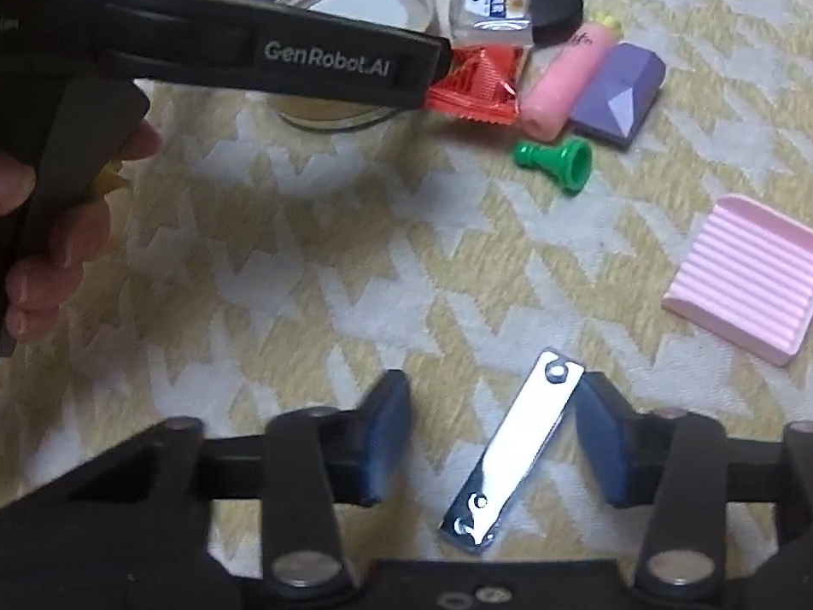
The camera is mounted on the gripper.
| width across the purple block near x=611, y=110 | 0.02 metres |
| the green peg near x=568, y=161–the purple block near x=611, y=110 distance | 0.03 metres |
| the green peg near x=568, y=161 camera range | 0.20 metres |
